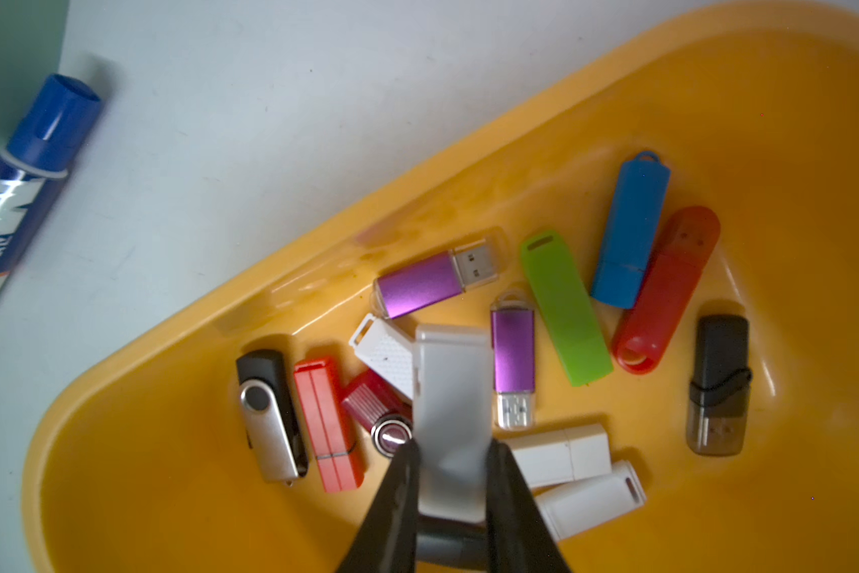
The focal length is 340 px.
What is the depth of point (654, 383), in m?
0.139
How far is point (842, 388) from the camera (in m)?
0.114
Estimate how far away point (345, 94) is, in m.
0.131
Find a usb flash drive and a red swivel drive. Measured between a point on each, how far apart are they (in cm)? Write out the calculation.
Usb flash drive: pixel (434, 279), depth ≈ 12.9 cm
Red swivel drive: pixel (690, 235), depth ≈ 12.2 cm
Gap across the image ≈ 9.3 cm
Depth gap = 12.9 - 12.2 = 0.7 cm
Straight-line distance = √(gap across the image² + depth gap²) = √(9.3² + 0.7²) = 9.3 cm
